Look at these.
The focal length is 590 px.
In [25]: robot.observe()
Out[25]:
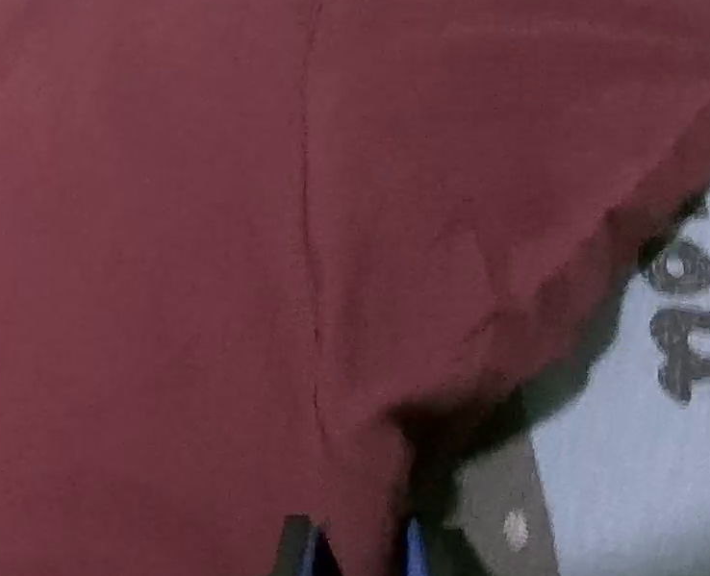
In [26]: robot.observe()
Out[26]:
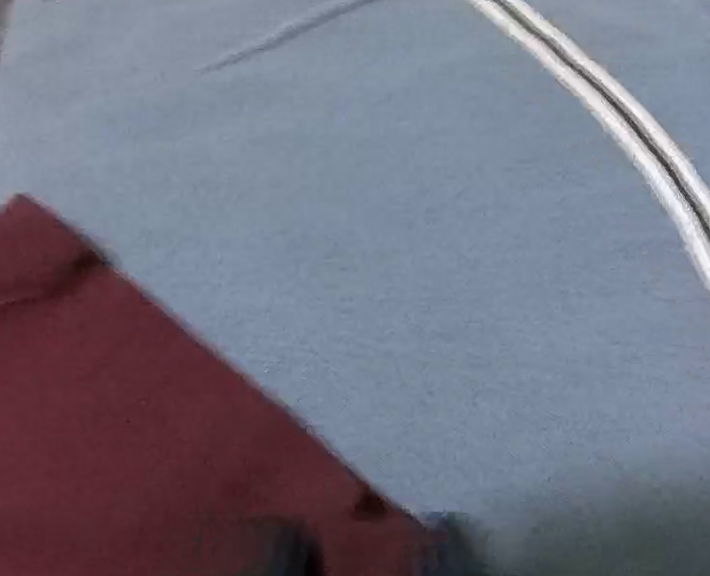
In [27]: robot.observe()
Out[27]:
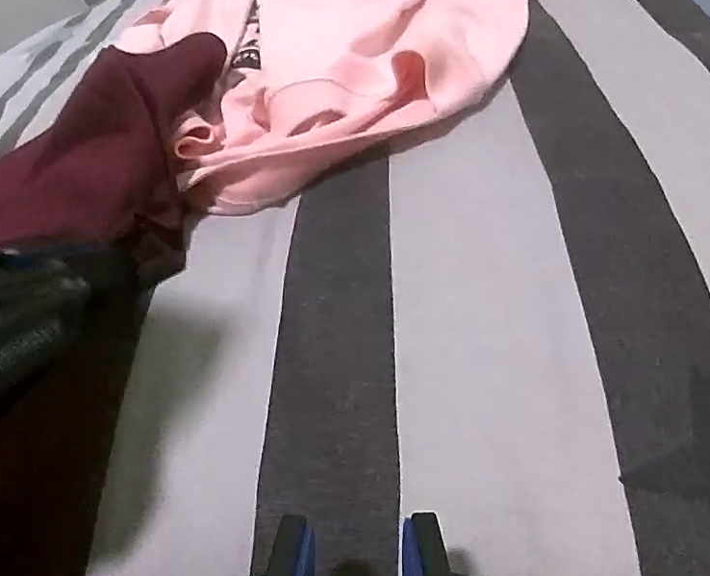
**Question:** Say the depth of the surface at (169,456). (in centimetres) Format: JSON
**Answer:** {"estimate_cm": 17.1}

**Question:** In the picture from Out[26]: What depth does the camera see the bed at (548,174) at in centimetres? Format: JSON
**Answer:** {"estimate_cm": 14.1}

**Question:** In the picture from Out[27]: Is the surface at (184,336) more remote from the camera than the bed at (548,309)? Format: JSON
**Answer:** {"estimate": true}

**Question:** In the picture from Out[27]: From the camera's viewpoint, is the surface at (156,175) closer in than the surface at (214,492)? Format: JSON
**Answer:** {"estimate": false}

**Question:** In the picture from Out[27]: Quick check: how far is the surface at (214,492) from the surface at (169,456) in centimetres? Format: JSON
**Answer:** {"estimate_cm": 2.3}

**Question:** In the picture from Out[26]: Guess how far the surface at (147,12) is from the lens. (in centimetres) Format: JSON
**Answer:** {"estimate_cm": 25.3}

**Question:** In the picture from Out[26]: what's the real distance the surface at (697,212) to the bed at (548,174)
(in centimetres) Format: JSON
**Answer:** {"estimate_cm": 3.8}

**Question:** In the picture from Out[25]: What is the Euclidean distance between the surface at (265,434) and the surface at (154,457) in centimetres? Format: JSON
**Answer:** {"estimate_cm": 3.1}

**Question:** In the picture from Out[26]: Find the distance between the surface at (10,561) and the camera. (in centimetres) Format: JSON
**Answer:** {"estimate_cm": 10.7}

